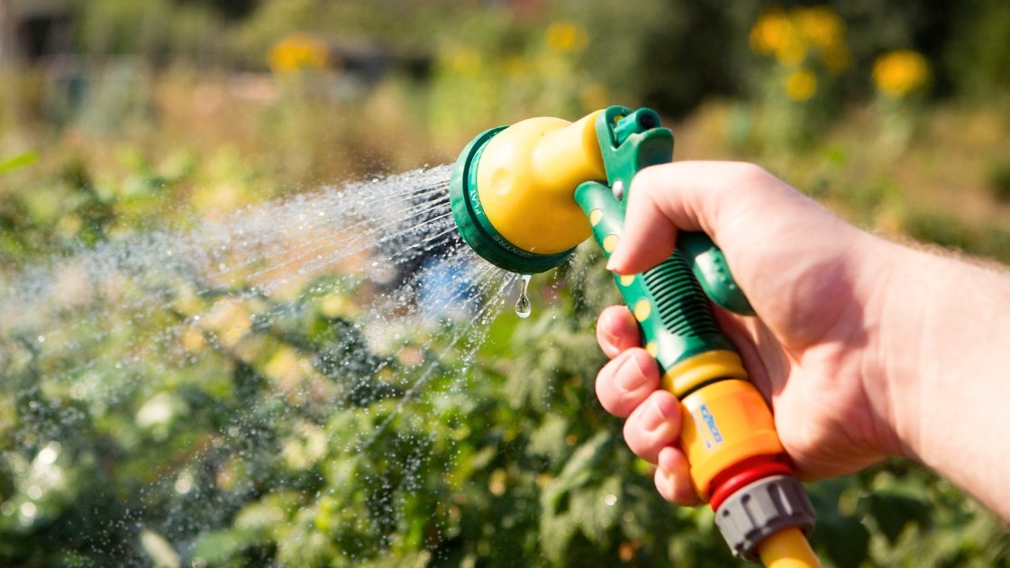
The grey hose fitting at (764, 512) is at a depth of 82 centimeters.
